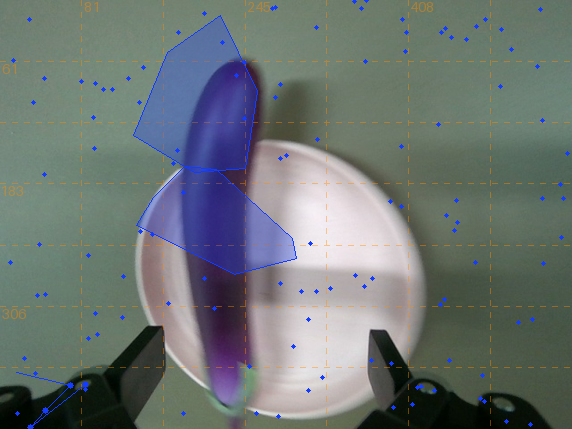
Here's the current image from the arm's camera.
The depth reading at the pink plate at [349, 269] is 237 millimetres.
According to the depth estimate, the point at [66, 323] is 327 millimetres from the camera.
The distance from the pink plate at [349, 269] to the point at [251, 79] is 136 millimetres.
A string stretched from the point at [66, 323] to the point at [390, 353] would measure 323 millimetres.
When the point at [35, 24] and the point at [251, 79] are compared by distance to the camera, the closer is the point at [251, 79].
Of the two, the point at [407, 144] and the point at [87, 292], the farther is the point at [87, 292].
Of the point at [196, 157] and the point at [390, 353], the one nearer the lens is the point at [390, 353].
